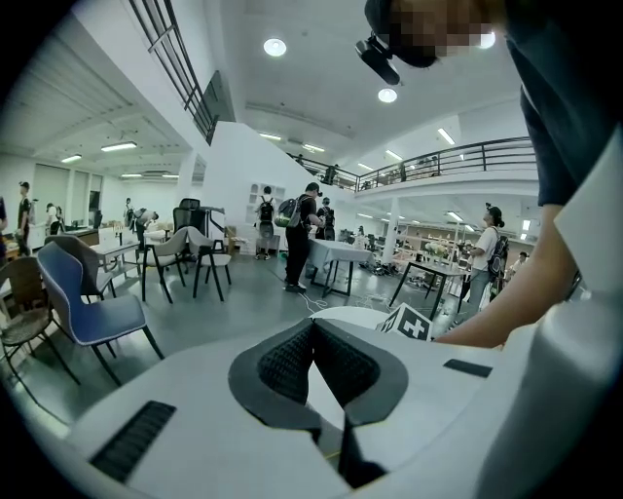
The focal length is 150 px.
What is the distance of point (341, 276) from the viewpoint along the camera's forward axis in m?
3.317

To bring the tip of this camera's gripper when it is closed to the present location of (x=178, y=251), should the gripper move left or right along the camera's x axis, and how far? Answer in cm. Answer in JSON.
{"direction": "left", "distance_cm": 151.1}

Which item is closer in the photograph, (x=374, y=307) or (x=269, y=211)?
(x=374, y=307)

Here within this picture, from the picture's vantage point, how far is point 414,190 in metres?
4.300

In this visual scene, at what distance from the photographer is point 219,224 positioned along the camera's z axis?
295.0 cm

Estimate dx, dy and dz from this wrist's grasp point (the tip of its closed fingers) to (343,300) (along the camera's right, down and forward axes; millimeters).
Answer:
(458, 781, 2069)

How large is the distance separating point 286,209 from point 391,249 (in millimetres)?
4550

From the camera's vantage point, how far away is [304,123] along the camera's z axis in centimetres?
651.8

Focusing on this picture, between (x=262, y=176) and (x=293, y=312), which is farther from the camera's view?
(x=262, y=176)

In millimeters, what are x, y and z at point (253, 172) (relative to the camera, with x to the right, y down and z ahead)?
(-1796, -2264, 4002)

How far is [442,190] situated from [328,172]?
5371 mm

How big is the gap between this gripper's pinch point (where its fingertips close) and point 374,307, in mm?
2338

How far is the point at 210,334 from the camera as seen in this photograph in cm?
103.6

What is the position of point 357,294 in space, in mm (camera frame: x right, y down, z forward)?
(789, 849, 2472)

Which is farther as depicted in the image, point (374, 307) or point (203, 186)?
point (203, 186)

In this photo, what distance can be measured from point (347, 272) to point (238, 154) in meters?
4.696

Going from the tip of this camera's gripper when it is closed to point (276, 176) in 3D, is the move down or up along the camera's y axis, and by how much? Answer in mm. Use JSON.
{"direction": "up", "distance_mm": 2239}

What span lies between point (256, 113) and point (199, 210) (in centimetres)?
739.4

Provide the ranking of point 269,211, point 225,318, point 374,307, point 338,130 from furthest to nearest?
point 338,130 > point 269,211 > point 374,307 > point 225,318

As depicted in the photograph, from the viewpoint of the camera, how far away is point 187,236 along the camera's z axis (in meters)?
1.470

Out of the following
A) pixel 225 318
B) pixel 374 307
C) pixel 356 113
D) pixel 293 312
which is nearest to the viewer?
pixel 225 318

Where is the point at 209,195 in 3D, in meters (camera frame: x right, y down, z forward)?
(-3.044, -1.518, 3.702)

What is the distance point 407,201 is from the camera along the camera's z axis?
5109mm

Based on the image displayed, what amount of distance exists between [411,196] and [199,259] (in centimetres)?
589.1

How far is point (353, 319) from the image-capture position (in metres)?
0.560

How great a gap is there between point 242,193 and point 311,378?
465.1 cm

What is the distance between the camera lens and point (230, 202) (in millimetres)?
3908
